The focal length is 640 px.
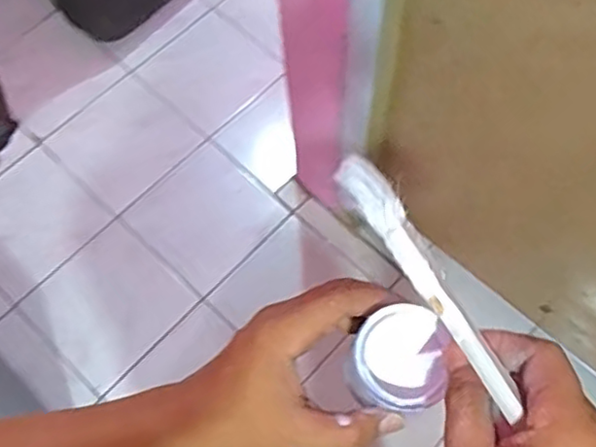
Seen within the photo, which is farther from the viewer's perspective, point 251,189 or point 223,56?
point 223,56

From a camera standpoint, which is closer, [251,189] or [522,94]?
[522,94]

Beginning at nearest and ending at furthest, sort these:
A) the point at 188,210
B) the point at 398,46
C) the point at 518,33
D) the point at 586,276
the point at 518,33 < the point at 398,46 < the point at 586,276 < the point at 188,210

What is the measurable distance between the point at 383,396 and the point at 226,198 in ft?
4.264

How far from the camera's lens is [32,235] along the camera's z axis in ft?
5.204

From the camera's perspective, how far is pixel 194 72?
70.34 inches

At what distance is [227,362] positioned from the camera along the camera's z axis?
14.65 inches

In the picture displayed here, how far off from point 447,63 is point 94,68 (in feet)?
4.256

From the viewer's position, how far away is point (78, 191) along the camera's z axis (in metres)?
1.630

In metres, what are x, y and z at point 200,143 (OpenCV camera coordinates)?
(-0.248, -0.206, 1.666)

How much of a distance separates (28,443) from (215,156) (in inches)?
50.31

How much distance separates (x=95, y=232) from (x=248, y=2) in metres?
0.778

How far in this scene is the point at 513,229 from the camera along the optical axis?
126.8 cm

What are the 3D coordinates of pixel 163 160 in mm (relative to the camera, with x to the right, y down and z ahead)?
(-337, -158, 1646)

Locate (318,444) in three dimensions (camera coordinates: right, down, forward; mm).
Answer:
(11, 121, 350)

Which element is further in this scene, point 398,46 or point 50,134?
point 50,134

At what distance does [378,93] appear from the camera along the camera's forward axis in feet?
3.366

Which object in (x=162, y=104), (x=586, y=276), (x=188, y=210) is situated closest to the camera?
(x=586, y=276)

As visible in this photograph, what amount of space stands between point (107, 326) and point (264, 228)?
0.429 metres

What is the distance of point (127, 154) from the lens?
1668mm

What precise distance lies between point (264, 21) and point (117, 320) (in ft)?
2.906

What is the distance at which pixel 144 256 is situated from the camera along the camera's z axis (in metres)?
1.577

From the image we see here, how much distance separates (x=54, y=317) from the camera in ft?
4.969
